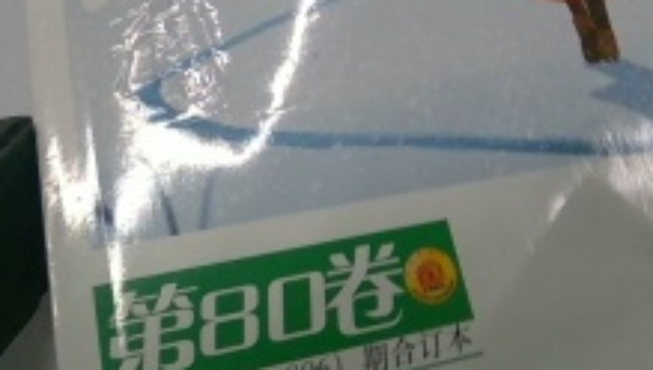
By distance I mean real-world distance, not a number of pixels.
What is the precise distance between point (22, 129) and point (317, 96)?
0.039 metres

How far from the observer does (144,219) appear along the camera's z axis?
0.276 feet

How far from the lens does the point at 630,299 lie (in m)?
0.091

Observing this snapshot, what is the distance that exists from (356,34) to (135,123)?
1.39 inches

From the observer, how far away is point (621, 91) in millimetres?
102

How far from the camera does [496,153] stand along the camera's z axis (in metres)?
0.095

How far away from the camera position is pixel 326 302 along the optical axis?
0.278 feet

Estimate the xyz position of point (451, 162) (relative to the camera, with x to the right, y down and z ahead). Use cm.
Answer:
(1.8, -0.3, 9.3)

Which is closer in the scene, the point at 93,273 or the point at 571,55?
the point at 93,273

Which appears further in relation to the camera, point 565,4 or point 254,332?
point 565,4

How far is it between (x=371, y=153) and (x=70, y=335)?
4.5cm

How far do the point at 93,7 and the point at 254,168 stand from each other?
34mm

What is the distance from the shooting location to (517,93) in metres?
0.099

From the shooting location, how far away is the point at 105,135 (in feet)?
0.284

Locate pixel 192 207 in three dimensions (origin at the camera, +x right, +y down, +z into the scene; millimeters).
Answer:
(-18, 3, 86)

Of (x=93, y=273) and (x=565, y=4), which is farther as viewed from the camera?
(x=565, y=4)

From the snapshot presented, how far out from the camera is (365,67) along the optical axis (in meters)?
0.096

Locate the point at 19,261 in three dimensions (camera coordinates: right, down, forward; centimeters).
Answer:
(-3.7, 0.9, 7.9)

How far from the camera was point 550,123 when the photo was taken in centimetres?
9.8

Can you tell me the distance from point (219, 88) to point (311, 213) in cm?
2.2
